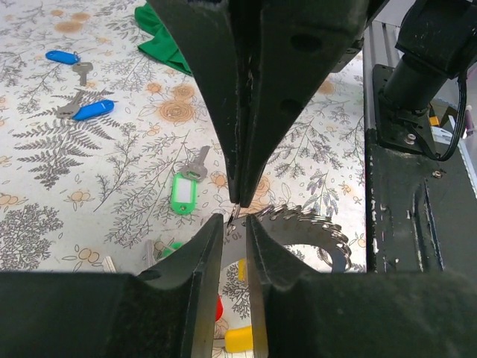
Q: Would at least one of these be false in the camera view: 'the small metal key near x=194, y=171 is left of the gripper', 'the gripper is right of the small metal key near x=194, y=171'?
A: no
Q: Which half of the photo would a careless crop have to discard to lose the part of the green cloth near x=161, y=48, right or left?
A: left
